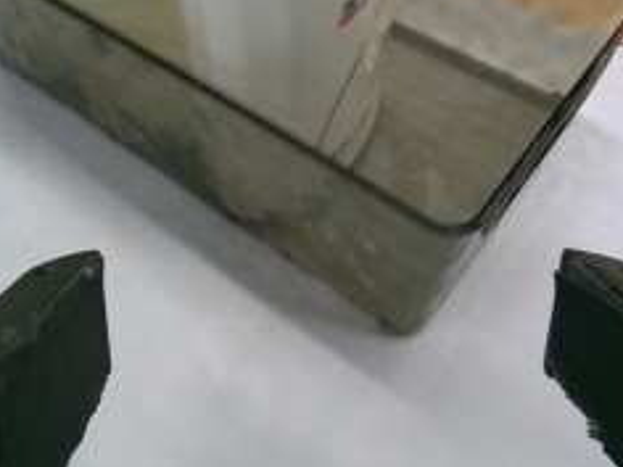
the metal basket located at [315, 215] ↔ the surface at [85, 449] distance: 11.3 centimetres
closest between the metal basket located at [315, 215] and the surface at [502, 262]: the metal basket located at [315, 215]
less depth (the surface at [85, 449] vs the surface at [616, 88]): the surface at [85, 449]
